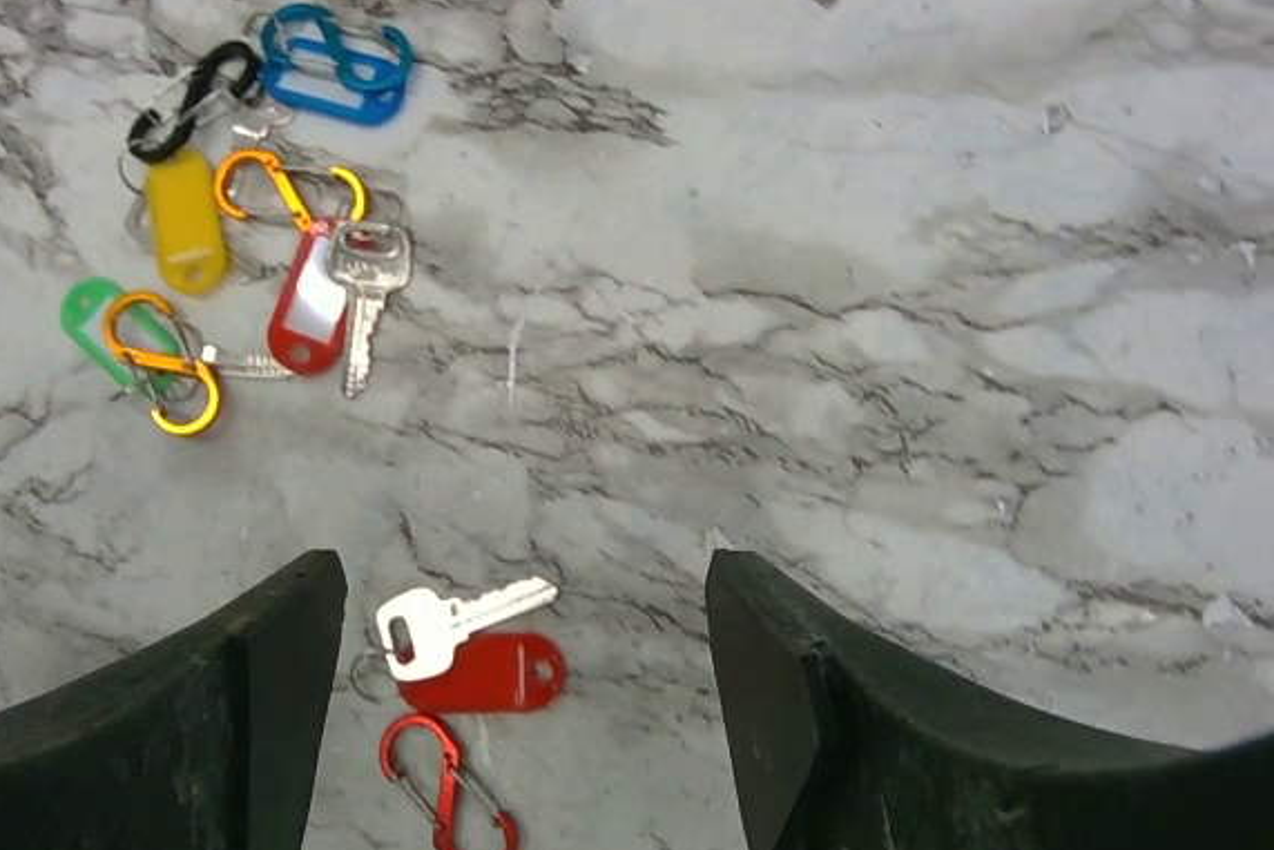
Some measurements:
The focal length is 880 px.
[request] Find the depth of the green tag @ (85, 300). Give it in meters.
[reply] 0.283 meters
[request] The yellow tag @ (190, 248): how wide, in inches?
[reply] 0.9 inches
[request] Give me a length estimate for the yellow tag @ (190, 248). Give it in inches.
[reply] 1.7 inches
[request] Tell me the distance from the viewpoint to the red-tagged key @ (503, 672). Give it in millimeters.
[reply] 244 millimeters
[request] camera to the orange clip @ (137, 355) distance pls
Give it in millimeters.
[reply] 270 millimeters
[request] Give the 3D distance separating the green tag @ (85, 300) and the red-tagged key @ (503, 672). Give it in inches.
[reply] 7.1 inches
